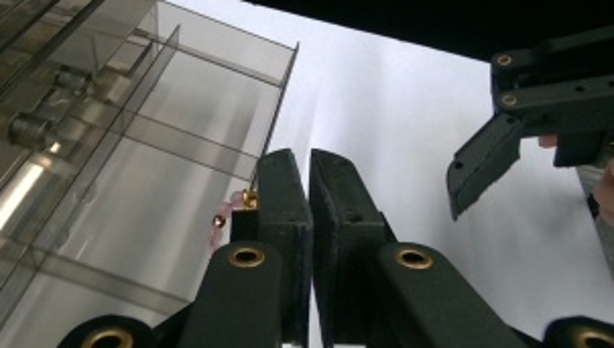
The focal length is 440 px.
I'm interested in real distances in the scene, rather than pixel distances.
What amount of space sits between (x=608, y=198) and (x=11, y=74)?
251 millimetres

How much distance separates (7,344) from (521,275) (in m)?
0.250

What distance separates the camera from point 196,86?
277 mm

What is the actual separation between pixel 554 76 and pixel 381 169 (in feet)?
0.358

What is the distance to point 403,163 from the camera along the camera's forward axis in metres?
0.280

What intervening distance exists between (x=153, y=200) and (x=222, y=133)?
0.200ft

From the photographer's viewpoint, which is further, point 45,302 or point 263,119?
point 263,119

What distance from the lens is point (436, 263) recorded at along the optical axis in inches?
2.92

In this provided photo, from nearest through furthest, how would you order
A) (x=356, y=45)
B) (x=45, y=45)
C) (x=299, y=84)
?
(x=45, y=45) < (x=299, y=84) < (x=356, y=45)

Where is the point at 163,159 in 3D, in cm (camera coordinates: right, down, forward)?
(-7.9, -0.8, 23.7)

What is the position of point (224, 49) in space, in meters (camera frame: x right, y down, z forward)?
(-0.045, -0.068, 0.237)

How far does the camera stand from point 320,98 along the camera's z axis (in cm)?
29.8

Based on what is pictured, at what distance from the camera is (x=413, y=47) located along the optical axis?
36.2cm

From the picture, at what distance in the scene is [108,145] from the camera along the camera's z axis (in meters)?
0.221

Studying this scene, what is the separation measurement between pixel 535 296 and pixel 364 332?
0.200m

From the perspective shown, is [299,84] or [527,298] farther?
[299,84]

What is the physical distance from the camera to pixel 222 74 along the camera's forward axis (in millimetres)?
290

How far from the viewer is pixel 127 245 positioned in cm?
20.3

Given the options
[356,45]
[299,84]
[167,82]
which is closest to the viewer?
[167,82]

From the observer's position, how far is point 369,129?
0.292 metres

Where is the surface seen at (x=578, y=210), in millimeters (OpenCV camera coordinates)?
(169, 23, 294)

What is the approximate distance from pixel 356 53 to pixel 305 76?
0.054 meters

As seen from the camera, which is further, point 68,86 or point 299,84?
point 299,84
